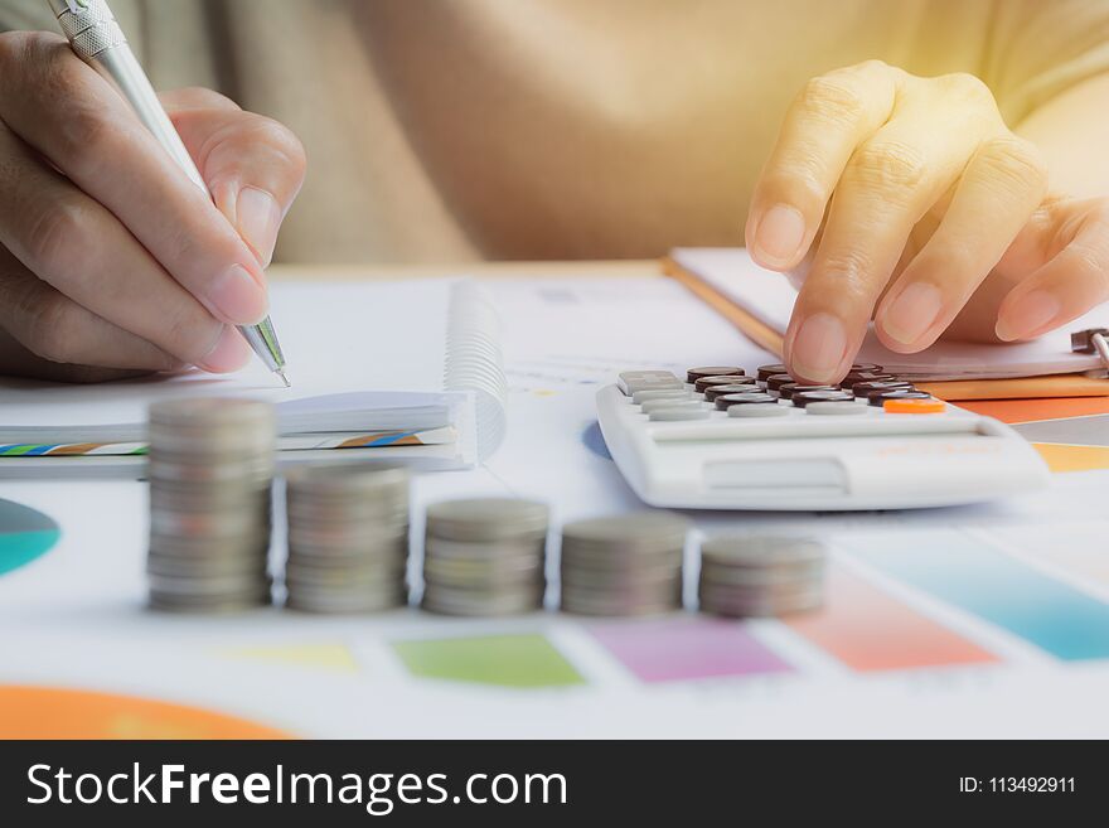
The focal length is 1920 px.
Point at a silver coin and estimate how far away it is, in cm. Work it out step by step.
Location: (212, 412)
Edge pixels: (149, 411), (274, 412)
Size in pixels = √((274 - 149)² + (412 - 411)²) = 125 px
Real size ≈ 2.5 cm
Depth = focal length × real size / size in pixels = 1920 × 2.5 / 125 = 38.4 cm
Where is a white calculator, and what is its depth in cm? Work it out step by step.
Location: (805, 444)
Edge pixels: (601, 429), (1044, 463)
Size in pixels = √((1044 - 601)² + (463 - 429)²) = 444 px
Real size ≈ 11.0 cm
Depth = focal length × real size / size in pixels = 1920 × 11.0 / 444 = 47.6 cm
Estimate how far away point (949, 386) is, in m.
0.613
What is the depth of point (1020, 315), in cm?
60.3
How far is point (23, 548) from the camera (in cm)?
44.3
